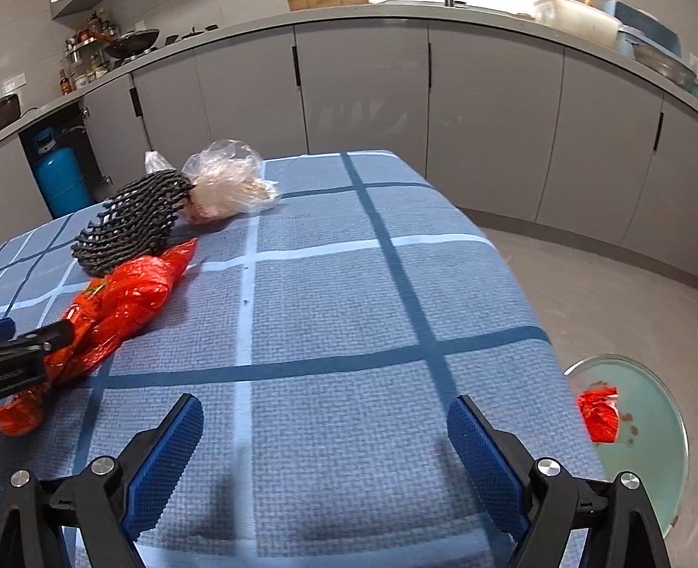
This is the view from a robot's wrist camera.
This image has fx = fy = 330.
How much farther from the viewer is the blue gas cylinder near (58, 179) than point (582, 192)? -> approximately 0.281 m
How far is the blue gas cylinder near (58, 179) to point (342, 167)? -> approximately 1.811 m
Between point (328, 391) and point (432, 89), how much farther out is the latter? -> approximately 0.731 m
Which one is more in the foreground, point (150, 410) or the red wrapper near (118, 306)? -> point (150, 410)
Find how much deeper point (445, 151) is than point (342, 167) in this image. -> approximately 0.649 m
